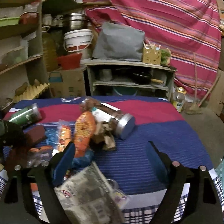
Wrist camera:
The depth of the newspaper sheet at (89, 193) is 0.113m.
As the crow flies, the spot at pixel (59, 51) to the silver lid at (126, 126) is 1.164m.
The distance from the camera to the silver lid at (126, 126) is 0.217m.
